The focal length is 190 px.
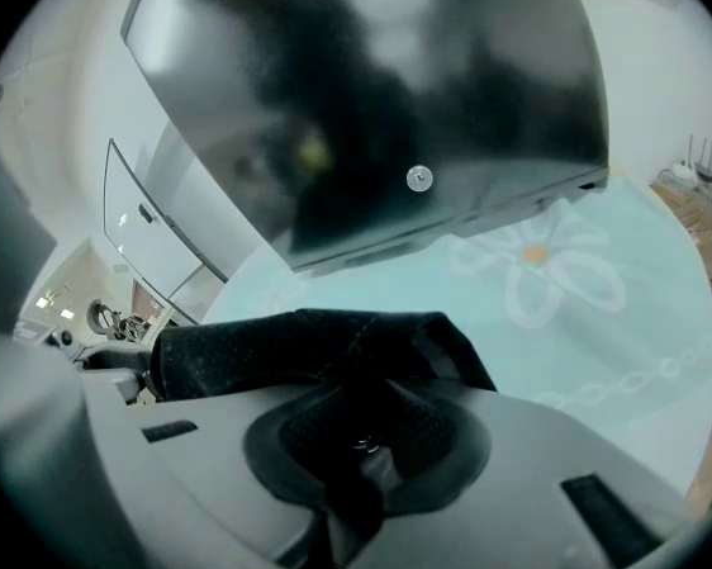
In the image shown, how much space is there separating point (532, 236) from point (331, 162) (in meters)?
0.190

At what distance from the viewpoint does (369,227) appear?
0.183 m

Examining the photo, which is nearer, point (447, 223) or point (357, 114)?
point (357, 114)

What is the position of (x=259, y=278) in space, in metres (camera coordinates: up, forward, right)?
(0.014, 0.446, -0.239)

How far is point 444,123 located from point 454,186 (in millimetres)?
51

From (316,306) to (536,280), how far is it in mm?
226

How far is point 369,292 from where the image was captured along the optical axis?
7.85 inches

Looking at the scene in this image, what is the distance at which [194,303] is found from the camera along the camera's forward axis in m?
1.873

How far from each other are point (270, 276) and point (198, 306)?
88.56 inches

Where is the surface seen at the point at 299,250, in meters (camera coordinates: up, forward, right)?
(0.043, 0.233, -0.071)

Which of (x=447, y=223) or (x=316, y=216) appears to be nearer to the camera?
(x=447, y=223)

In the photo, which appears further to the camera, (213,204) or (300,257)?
(213,204)

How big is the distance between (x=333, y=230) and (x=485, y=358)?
6.91 inches

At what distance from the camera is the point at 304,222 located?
0.197 metres

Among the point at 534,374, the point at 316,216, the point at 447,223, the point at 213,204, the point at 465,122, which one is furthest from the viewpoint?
the point at 213,204

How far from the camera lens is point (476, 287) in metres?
0.131

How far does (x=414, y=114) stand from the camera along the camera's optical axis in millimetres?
103

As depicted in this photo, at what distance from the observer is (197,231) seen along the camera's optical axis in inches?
44.81

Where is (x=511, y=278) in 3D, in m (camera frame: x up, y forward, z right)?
(0.004, 0.116, 0.115)

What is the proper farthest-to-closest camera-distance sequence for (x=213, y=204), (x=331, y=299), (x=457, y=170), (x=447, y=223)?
(x=213, y=204), (x=331, y=299), (x=447, y=223), (x=457, y=170)

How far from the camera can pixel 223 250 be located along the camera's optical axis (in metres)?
1.225

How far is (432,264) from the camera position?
172 mm

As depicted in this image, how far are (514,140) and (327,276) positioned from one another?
0.840ft
